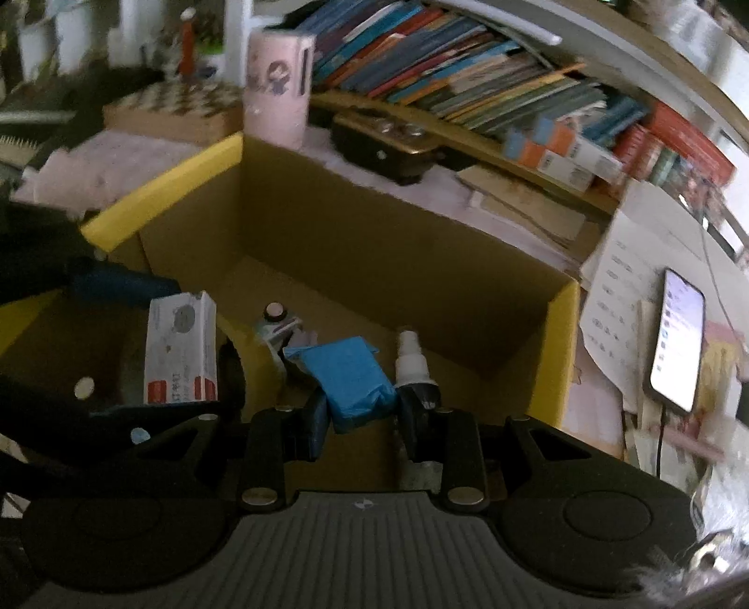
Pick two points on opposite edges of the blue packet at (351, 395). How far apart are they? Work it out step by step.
Actual span ≈ 3.6 cm
Edge pixels: (326, 344), (365, 424)
Span in pixels = √((365 − 326)² + (424 − 344)²) = 89 px
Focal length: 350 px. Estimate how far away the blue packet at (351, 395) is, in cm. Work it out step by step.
Distance = focal length × actual span / span in pixels = 350 × 3.6 / 89 = 14.2 cm
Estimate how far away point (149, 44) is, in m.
0.555
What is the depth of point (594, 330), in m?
0.286
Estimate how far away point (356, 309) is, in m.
0.271
